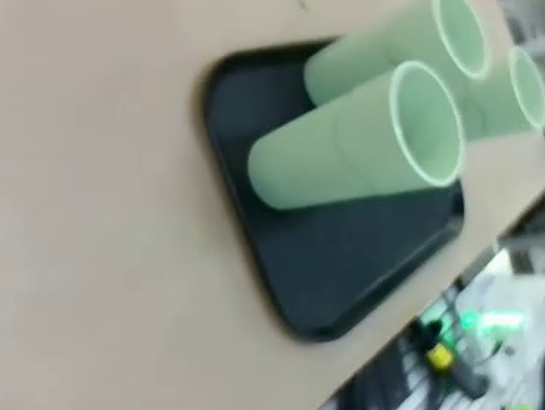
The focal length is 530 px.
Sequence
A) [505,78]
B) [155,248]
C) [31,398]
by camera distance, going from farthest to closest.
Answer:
1. [505,78]
2. [155,248]
3. [31,398]

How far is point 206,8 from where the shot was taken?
44.5 cm

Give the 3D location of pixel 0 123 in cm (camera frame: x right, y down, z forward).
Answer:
(-17.7, -5.4, 31.7)

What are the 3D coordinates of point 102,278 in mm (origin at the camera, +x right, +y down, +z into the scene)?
(-115, 48, 349)

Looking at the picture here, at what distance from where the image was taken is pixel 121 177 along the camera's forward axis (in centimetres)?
37.1

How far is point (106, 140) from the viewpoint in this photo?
367mm

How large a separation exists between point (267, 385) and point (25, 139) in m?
0.261

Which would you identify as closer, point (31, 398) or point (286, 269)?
point (31, 398)

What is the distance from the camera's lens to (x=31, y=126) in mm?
331

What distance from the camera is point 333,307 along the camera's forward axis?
0.480 m

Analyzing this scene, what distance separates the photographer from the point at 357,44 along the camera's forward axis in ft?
1.498

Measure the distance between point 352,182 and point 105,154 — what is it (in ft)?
0.569

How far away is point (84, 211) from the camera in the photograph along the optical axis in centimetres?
34.9

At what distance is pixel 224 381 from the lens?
394 millimetres

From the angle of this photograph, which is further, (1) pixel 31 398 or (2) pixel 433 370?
(2) pixel 433 370

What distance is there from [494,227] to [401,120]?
0.395m

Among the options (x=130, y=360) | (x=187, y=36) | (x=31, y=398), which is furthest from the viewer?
(x=187, y=36)

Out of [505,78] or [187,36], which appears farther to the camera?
[505,78]

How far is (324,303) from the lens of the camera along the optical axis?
47.3 centimetres

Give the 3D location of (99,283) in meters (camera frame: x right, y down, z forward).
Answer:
(-0.116, 0.051, 0.346)

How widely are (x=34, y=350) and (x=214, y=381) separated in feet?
0.457

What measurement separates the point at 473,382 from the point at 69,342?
0.681 m

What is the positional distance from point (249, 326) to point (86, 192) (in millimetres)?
165
